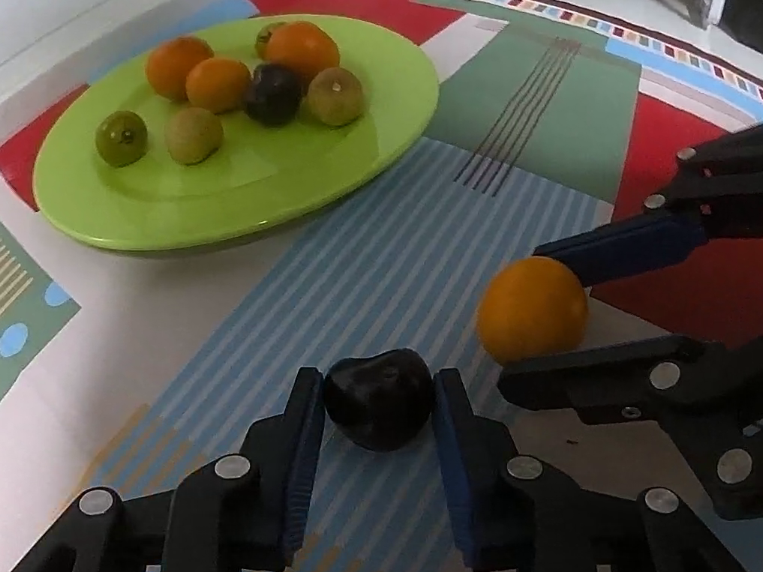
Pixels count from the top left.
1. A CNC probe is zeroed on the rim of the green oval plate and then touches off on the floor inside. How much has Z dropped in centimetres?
1.5
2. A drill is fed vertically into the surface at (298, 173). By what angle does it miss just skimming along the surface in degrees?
72
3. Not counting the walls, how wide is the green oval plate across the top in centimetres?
19.4
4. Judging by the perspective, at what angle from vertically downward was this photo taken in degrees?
37
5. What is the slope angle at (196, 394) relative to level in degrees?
0
